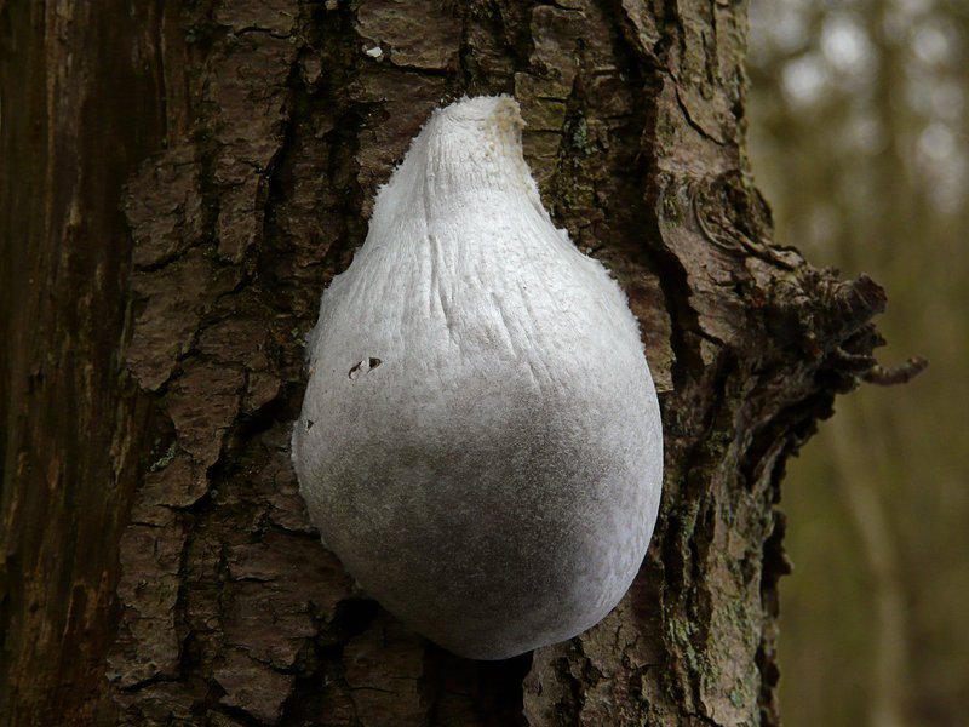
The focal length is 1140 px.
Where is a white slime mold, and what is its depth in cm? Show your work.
Location: (477, 402)
Opposite edges: (448, 107), (506, 654)
Size in pixels = sqrt((506 - 448)**2 + (654 - 107)**2) = 550 px
Physical size ~ 7.4 cm
Depth = focal length * physical size / size in pixels = 1140 * 7.4 / 550 = 15.3 cm
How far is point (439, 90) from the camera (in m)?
0.168
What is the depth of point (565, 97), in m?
0.175
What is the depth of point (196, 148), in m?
0.173
